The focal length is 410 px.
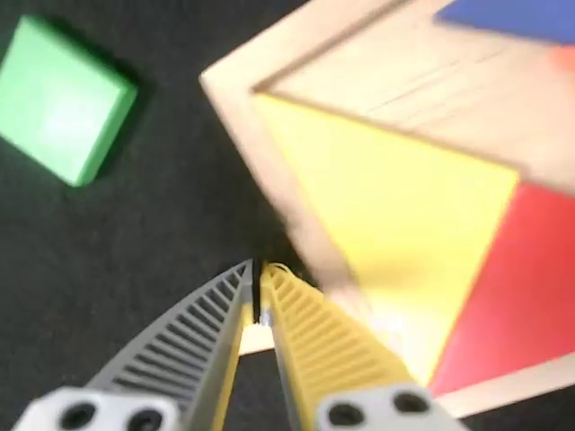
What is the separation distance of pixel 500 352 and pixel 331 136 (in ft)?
0.25

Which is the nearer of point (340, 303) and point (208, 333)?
point (208, 333)

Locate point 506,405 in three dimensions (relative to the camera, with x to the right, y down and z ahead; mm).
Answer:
(68, 58, 122)

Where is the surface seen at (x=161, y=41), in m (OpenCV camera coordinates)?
(-0.032, -0.046, 0.112)

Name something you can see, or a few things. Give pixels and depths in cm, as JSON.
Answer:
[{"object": "yellow triangle", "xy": [395, 215], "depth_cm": 10.9}, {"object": "tray", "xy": [240, 144], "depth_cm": 11.2}]

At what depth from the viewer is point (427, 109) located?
0.10 metres

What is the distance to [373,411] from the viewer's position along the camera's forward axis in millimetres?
71

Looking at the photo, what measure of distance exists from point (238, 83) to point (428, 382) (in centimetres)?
10.0

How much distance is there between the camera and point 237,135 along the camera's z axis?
0.11 metres

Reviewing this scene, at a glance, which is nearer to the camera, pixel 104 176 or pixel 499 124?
pixel 499 124

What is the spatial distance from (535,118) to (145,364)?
0.11 meters

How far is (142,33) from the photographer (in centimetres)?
11.3

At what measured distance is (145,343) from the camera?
9.0 cm

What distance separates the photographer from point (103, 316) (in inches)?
5.49

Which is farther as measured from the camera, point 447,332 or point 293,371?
point 447,332

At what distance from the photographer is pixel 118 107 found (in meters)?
0.12

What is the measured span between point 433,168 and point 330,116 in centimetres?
3.0

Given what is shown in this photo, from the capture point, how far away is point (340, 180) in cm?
10.9
